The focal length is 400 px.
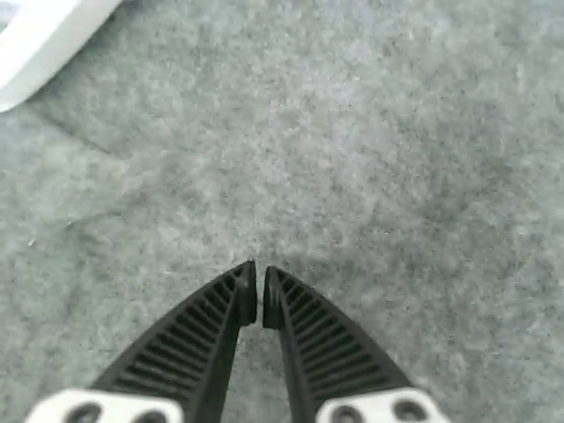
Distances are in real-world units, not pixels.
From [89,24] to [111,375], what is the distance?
0.388 feet

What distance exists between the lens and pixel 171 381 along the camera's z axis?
0.280 ft

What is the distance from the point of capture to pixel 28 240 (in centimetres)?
13.9

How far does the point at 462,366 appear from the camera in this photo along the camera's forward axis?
14.7 centimetres

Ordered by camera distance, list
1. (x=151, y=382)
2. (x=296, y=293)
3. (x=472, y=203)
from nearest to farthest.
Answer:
(x=151, y=382) → (x=296, y=293) → (x=472, y=203)

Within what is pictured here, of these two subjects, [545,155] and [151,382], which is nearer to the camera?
[151,382]

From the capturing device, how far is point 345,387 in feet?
0.28

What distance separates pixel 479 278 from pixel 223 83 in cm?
12.2

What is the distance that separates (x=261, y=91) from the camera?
0.15 metres

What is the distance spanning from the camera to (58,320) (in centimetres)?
13.5

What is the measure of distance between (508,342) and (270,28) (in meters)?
0.15

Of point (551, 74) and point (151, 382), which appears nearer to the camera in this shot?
point (151, 382)

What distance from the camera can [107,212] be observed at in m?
0.14

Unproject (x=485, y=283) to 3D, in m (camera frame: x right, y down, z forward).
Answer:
(0.074, 0.027, 0.151)

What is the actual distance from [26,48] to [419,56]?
0.459 ft

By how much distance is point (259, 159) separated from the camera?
0.484 ft

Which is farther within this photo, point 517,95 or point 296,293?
point 517,95

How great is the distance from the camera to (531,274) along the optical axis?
153 millimetres

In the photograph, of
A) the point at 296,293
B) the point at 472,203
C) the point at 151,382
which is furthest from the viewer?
the point at 472,203

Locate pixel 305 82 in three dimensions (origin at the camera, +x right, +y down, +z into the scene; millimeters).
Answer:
(6, -50, 152)

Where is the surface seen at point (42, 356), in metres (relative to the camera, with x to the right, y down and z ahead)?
(-0.083, 0.048, 0.133)

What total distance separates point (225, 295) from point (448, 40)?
131 millimetres

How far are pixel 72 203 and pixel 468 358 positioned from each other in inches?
6.06
